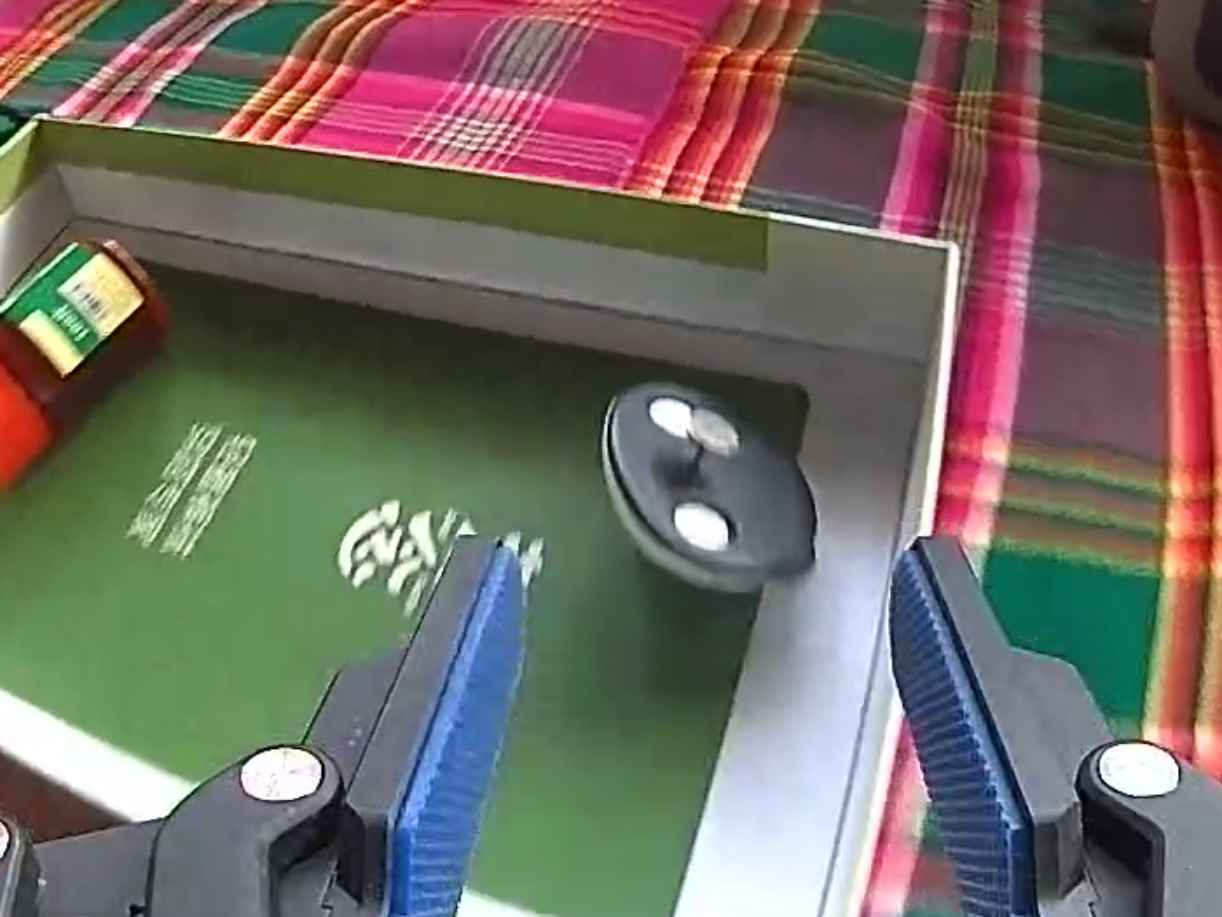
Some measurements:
To tow the bottle at pixel [88, 318] over to the dark round disc at pixel [718, 509], which way should the robot drag it, right or left?
Right.
From the camera's view, which side of the dark round disc at pixel [718, 509] should you push, right or left, to slide it toward the bottle at pixel [88, 318]?
Right.
